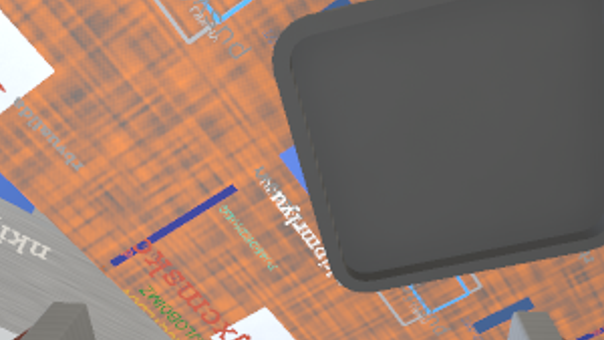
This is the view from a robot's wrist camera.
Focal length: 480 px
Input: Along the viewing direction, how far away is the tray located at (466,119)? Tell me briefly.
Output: I'd say 22.9 cm.
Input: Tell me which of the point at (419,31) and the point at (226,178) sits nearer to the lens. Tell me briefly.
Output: the point at (419,31)
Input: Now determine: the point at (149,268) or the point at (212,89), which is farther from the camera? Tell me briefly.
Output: The point at (149,268).
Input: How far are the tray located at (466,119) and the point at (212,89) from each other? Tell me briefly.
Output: They're about 12.5 cm apart.
